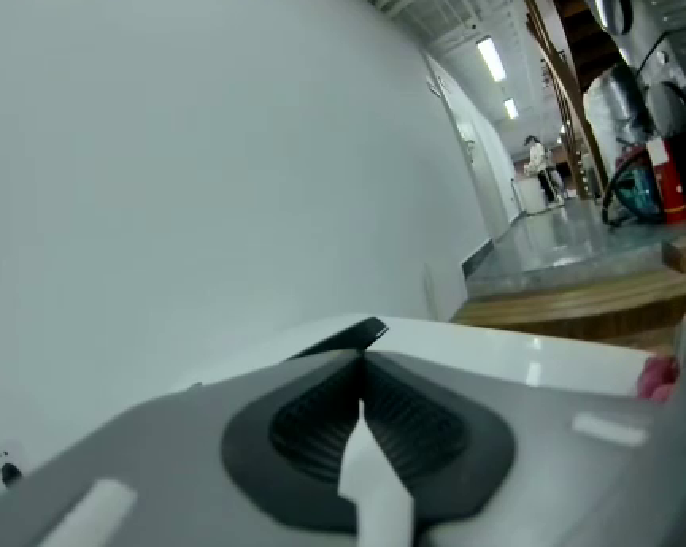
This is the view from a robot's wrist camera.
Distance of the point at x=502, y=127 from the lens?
404.2 cm
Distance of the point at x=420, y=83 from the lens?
142.5 cm
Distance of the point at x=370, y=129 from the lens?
86.0 cm
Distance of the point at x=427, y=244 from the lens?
102.0 cm
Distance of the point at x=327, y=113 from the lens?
70.1 cm
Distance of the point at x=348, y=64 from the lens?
83.6 cm
